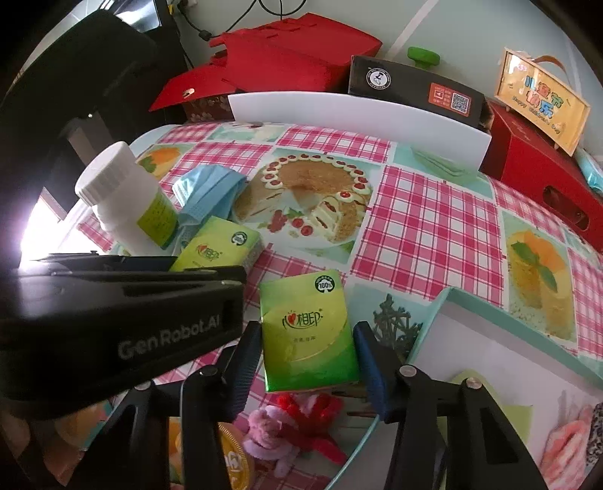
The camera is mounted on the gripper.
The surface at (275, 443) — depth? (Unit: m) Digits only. 0.084
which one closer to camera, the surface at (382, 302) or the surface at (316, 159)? surface at (382, 302)
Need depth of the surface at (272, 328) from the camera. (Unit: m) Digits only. 0.113
